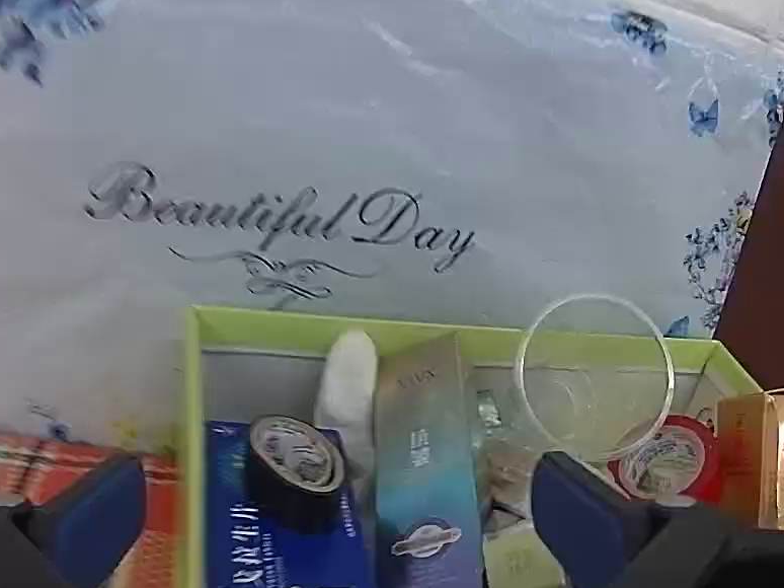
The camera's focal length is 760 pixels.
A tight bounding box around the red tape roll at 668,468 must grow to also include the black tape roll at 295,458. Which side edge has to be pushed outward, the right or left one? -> left
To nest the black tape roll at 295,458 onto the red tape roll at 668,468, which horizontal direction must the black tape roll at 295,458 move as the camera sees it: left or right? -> right
